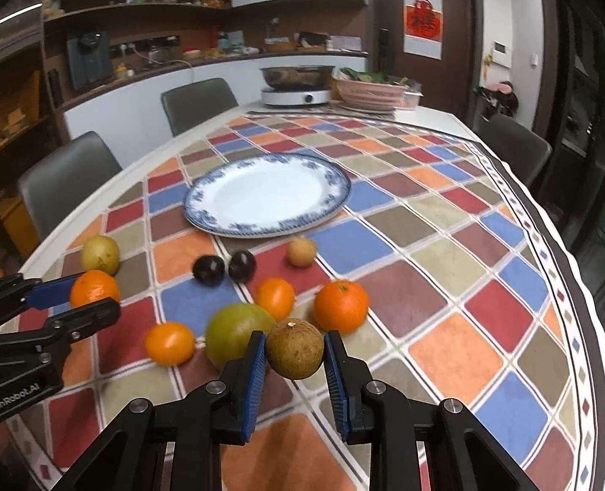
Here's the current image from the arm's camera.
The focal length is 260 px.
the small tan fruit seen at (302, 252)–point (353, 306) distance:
7.4 cm.
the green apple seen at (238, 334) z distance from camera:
13.8 cm.
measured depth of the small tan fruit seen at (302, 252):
22.3 cm.
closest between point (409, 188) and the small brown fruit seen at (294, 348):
The small brown fruit seen at (294, 348).
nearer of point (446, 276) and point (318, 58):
Point (446, 276).
